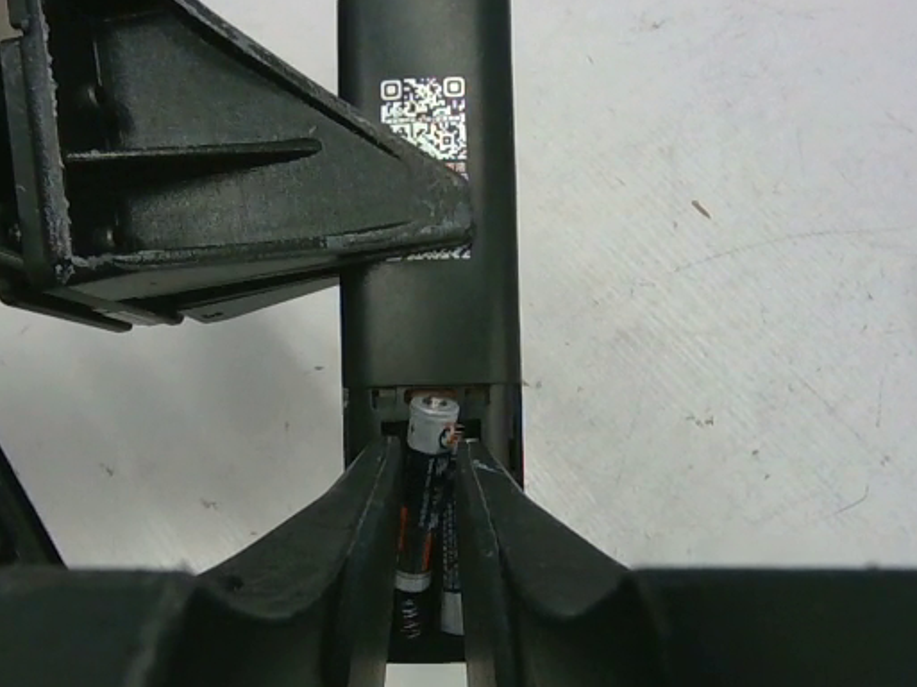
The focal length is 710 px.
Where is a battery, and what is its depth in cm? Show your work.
Location: (433, 415)
Edge pixels: (413, 638), (436, 396)
Apparent size = √((436 − 413)² + (638 − 396)²) = 243 px
Physical size ≈ 5.1 cm
Depth = focal length × physical size ÷ apparent size = 710 × 5.1 ÷ 243 = 14.9 cm
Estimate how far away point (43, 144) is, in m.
0.13
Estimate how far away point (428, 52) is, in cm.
15.4
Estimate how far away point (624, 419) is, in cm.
32.2
